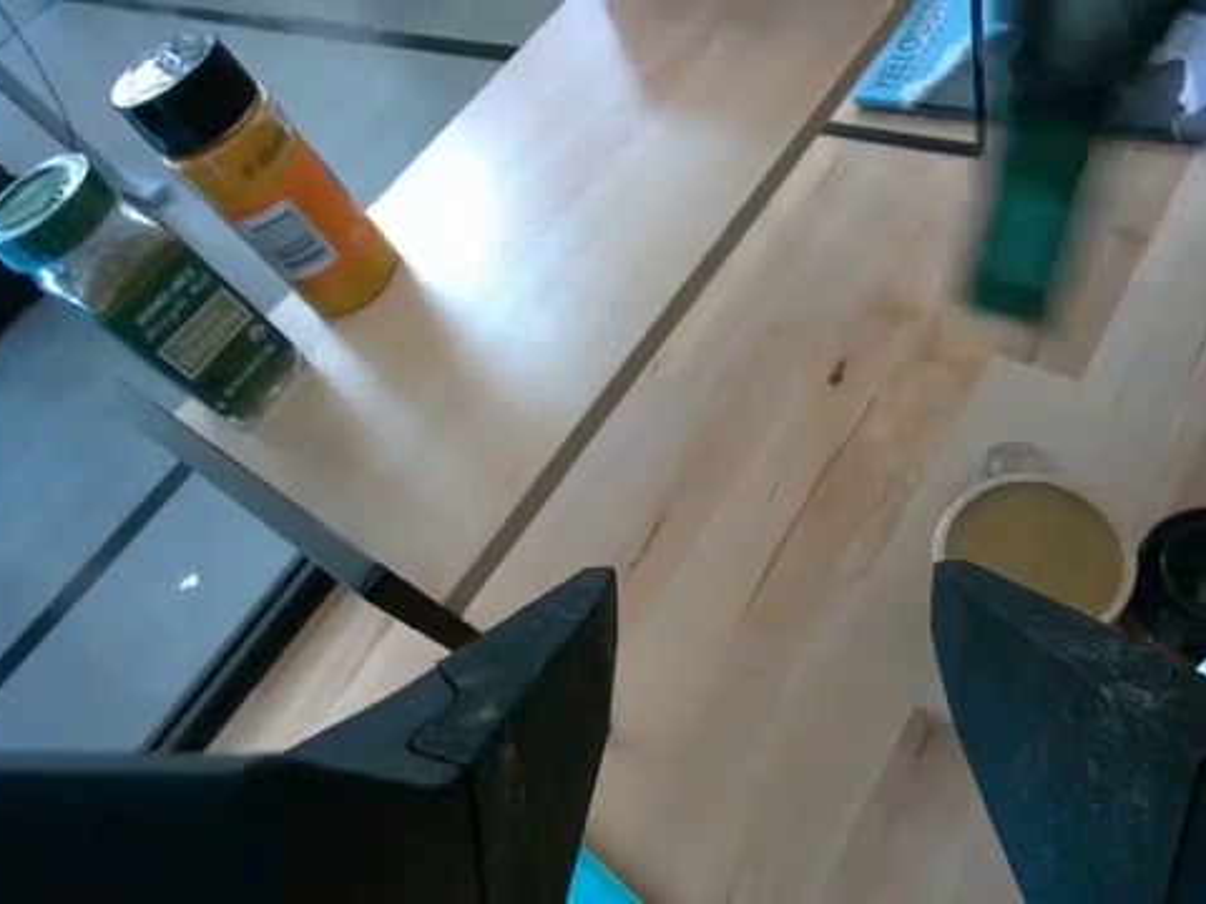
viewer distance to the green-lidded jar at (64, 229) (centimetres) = 27.1
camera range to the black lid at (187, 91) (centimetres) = 28.8
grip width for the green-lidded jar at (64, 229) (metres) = 0.041
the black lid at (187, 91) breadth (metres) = 0.044
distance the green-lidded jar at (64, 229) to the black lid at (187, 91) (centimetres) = 6.5
